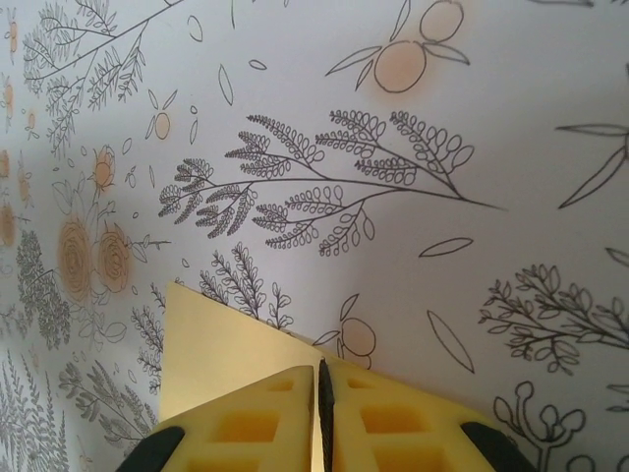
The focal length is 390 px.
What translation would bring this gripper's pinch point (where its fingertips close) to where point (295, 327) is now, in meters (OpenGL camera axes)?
(-0.007, 0.011, -0.008)

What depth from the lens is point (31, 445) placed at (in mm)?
243

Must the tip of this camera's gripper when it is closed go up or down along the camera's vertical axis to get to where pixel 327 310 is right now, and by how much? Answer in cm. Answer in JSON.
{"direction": "up", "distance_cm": 1.7}

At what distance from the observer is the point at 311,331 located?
0.10 meters

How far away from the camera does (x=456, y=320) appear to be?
2.97 inches

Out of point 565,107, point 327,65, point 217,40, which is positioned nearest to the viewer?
point 565,107

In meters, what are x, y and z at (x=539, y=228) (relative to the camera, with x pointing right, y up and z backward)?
(0.038, 0.001, -0.066)

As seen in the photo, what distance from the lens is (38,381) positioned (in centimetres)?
22.9

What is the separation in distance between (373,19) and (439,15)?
1.5 centimetres

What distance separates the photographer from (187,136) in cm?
12.5

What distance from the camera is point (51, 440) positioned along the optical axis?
220 millimetres

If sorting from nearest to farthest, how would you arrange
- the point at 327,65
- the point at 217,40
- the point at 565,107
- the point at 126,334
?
1. the point at 565,107
2. the point at 327,65
3. the point at 217,40
4. the point at 126,334

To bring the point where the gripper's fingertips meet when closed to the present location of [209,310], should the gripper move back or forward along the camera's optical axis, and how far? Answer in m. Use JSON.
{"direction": "forward", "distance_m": 0.030}

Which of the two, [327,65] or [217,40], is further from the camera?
[217,40]

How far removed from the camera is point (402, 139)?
8.0 cm

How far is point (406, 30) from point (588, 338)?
6.6 centimetres

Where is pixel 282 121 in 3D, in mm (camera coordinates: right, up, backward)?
(-9, 30, -100)

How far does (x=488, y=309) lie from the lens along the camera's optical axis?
0.07 meters

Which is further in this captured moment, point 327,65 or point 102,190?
point 102,190

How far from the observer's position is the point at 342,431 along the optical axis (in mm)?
63

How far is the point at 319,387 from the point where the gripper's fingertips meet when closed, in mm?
4

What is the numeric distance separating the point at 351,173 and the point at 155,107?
8.6 centimetres

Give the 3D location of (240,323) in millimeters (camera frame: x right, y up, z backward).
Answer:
(-23, -26, -114)

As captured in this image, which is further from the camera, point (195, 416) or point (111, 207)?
point (111, 207)

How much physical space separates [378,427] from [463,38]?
0.244 ft

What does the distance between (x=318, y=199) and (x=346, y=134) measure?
0.02 m

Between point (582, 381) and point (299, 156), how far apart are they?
74 mm
